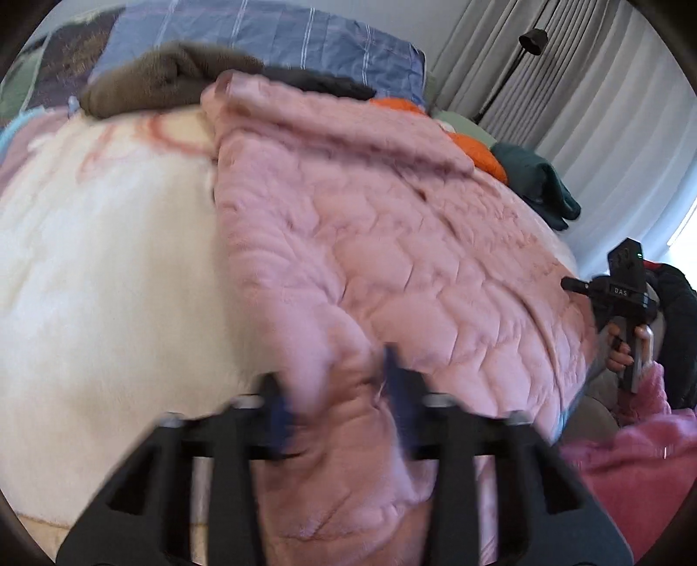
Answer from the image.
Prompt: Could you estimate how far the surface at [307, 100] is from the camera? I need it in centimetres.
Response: 26.7 centimetres

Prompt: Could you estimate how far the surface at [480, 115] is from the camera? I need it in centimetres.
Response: 119.0 centimetres

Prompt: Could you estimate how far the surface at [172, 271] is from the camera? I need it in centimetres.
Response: 12.4 centimetres

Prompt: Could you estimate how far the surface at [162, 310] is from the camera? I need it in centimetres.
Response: 10.9 centimetres

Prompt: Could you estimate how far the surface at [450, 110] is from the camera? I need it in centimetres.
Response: 134.8 centimetres

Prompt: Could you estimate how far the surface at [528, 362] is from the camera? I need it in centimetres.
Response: 16.0 centimetres

